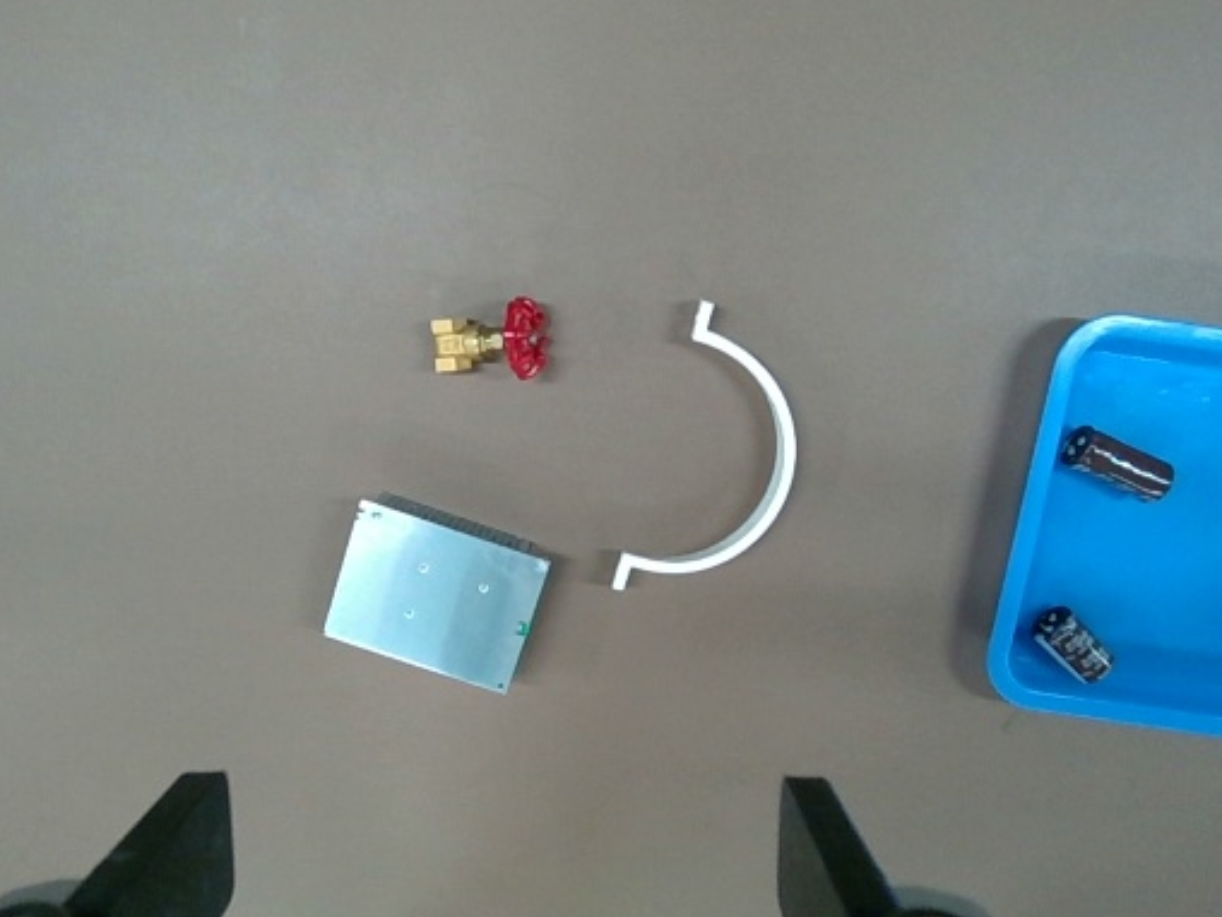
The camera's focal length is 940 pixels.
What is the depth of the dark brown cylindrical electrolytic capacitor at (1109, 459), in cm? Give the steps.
Actual size ≈ 6.9 cm
Edges: (1066, 440), (1169, 487)
Size in the image = √((1169 − 1066)² + (487 − 440)²) = 113 px
Distance from the camera = focal length × actual size / size in the image = 940 × 6.9 / 113 = 57.4 cm
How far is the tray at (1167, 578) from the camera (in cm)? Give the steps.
Actual size ≈ 26.2 cm
Edges: (1152, 726), (1208, 328)
Size in the image = √((1208 − 1152)² + (726 − 328)²) = 402 px
Distance from the camera = focal length × actual size / size in the image = 940 × 26.2 / 402 = 61.3 cm
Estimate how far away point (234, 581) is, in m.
0.66
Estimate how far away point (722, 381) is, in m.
0.62
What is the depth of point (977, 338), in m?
0.61
